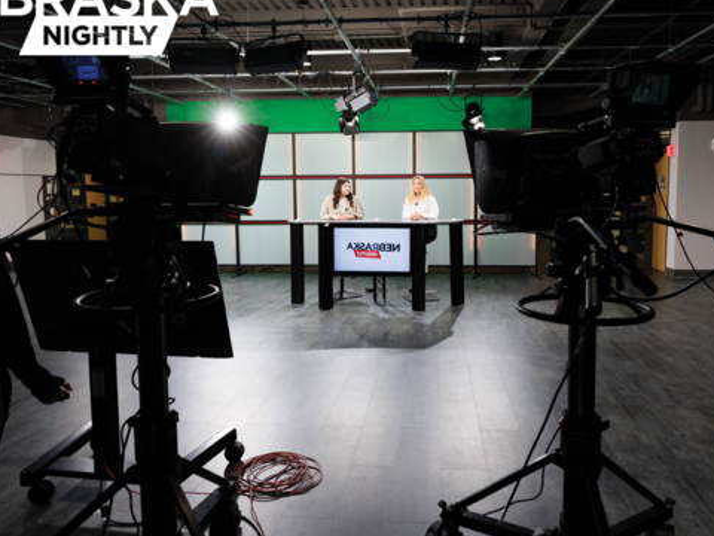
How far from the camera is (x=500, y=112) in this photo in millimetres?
8161

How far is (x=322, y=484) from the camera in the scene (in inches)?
91.9

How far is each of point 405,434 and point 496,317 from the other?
2.69 metres

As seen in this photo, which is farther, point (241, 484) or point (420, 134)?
point (420, 134)

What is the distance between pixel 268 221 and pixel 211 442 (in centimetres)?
655

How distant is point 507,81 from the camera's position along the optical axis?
8.18m

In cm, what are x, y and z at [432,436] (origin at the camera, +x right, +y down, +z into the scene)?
(42, 90, 270)

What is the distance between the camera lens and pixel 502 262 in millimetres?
7999

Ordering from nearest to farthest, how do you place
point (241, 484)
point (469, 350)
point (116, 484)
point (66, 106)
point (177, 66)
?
point (66, 106) < point (116, 484) < point (241, 484) < point (469, 350) < point (177, 66)

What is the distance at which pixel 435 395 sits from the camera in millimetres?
3236

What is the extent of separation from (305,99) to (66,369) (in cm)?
596

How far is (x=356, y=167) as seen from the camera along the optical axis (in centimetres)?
836

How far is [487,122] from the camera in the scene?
26.6ft

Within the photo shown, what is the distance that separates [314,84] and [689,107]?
6.02 metres

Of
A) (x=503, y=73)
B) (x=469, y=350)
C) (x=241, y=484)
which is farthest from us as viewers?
(x=503, y=73)

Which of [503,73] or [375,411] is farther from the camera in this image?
[503,73]

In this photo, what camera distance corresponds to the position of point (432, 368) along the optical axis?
147 inches

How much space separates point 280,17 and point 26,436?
5.16 metres

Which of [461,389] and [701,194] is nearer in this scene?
[461,389]

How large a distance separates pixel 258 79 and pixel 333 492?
7.60 metres

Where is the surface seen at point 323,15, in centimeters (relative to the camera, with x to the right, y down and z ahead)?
(-40, -317, 598)

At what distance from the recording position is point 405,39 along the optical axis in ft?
21.5

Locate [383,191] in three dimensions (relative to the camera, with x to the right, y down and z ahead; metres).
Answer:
(0.48, -1.33, 8.32)
